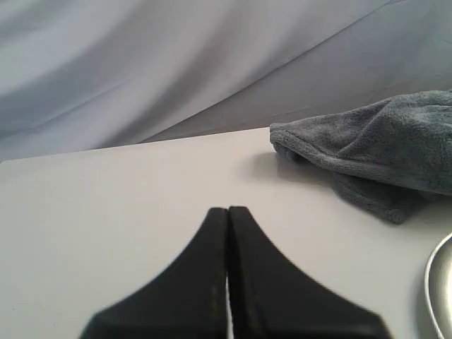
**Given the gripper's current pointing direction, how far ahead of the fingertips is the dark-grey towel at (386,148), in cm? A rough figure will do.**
That'd be 31 centimeters.

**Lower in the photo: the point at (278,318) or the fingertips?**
The point at (278,318) is lower in the photo.

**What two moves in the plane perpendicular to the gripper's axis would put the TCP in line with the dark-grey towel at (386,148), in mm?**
It's 198 millimeters right and 74 millimeters down.

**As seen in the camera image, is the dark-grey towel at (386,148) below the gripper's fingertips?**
No.

